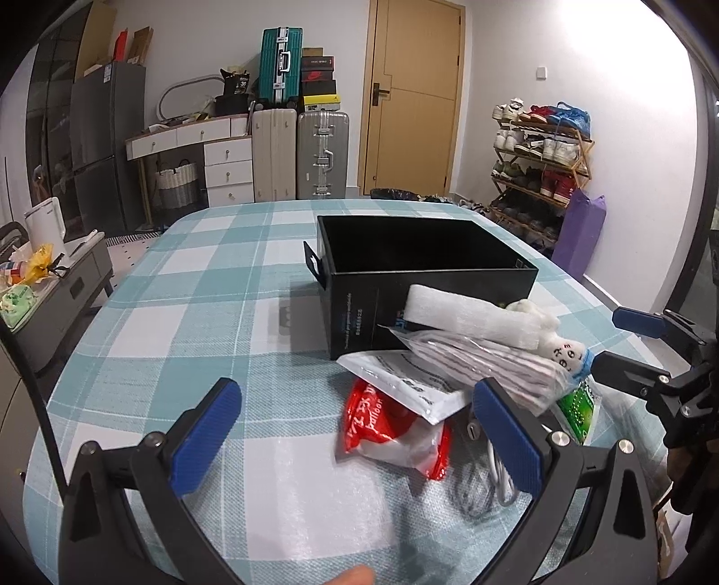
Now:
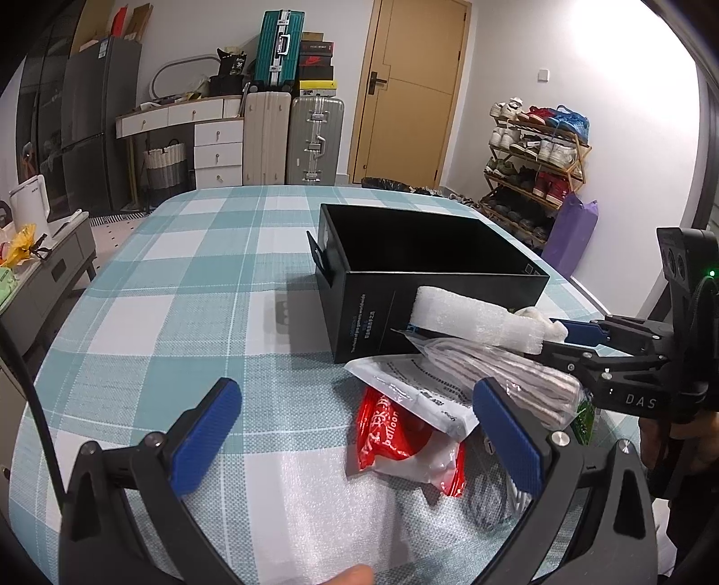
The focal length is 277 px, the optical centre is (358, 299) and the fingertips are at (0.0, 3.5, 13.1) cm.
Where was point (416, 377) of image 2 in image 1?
[403, 369]
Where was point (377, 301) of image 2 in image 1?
[364, 300]
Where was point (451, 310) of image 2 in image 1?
[433, 304]
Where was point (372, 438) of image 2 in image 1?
[356, 422]
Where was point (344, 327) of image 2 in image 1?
[335, 325]
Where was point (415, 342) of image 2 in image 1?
[399, 335]
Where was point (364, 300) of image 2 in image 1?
[351, 299]
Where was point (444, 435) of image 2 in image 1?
[424, 421]
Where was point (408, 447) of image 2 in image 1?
[391, 431]
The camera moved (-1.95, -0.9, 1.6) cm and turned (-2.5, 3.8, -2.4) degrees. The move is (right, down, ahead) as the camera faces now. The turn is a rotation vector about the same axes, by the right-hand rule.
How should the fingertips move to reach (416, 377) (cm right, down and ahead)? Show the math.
In image 1: (403, 369)
Lens distortion: small
With the camera's turn undone = (403, 369) rotated by (2.5, -3.8, 2.4) degrees = (381, 357)
Disparity in x = 381 - 416 = -35 px
Pixels from centre = 381 - 358 = 23 px
Depth = (focal length · move right - pixels from centre · move ahead) / disparity = (277 · (-1.95) - 23 · 1.6) / (-35) = (-540.15 - 36.8) / (-35) = -576.95 / (-35) = 16.5 cm
Right of the camera ≈ 3.7 cm
Down from the camera ≈ 4.9 cm
Offset = (right, down, depth) - fingertips = (3.7, 4.9, 16.5) - (0.0, 3.5, 13.1) = (3.7, 1.4, 3.4) cm
Would closing now pinch that exact spot? no
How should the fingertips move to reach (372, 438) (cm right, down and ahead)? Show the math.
In image 1: (356, 422)
Lens distortion: small
With the camera's turn undone = (356, 422) rotated by (2.5, -3.8, 2.4) degrees = (333, 408)
Disparity in x = 333 - 372 = -39 px
Pixels from centre = 333 - 358 = -25 px
Depth = (focal length · move right - pixels from centre · move ahead) / disparity = (277 · (-1.95) - (-25) · 1.6) / (-39) = (-540.15 - (-40)) / (-39) = -500.15 / (-39) = 12.8 cm
Right of the camera ≈ 0.7 cm
Down from the camera ≈ 7.1 cm
Offset = (right, down, depth) - fingertips = (0.7, 7.1, 12.8) - (0.0, 3.5, 13.1) = (0.7, 3.6, -0.3) cm
Would closing now pinch that exact spot? no
